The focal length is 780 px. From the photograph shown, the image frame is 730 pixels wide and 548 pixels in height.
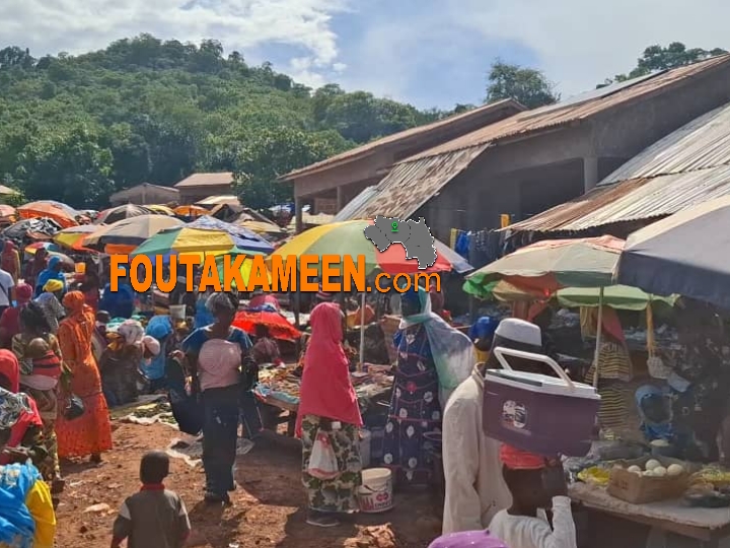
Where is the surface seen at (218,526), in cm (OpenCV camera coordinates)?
(-114, 196, 599)

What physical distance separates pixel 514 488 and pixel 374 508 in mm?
3228

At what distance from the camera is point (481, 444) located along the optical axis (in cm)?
381

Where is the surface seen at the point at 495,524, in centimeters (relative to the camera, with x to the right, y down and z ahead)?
(50, 97, 304)

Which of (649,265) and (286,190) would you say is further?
(286,190)

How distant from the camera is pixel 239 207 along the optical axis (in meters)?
29.1

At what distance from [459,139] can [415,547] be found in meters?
13.3

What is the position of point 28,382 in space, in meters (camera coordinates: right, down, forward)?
(-2.67, 0.86, 6.01)

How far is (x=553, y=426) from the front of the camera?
2.85 meters

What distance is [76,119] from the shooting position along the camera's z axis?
75.2 meters

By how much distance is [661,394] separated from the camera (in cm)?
663

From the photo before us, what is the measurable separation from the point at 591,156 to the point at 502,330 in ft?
32.6

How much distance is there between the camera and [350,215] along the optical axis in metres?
16.5

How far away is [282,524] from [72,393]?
8.16 ft

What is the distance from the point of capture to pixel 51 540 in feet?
9.06

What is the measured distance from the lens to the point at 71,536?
5.79m

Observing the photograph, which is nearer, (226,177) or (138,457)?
(138,457)

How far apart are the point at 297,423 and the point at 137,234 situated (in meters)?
8.00

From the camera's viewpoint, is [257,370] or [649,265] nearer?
[649,265]

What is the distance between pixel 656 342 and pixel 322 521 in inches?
211

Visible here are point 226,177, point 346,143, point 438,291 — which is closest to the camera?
point 438,291

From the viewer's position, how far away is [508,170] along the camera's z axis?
1423 centimetres

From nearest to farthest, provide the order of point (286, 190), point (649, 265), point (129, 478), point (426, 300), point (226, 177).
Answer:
point (649, 265) < point (426, 300) < point (129, 478) < point (286, 190) < point (226, 177)
